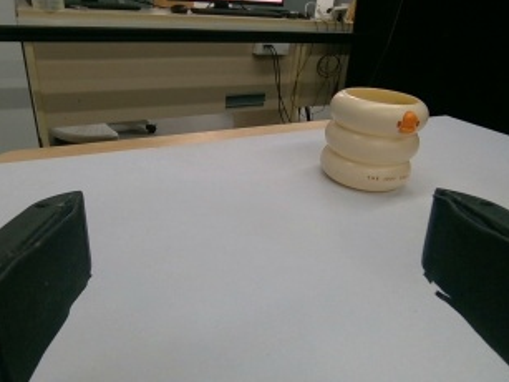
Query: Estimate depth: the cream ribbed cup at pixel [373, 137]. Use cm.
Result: 37.7 cm
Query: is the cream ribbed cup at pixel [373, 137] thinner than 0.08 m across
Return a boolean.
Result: False
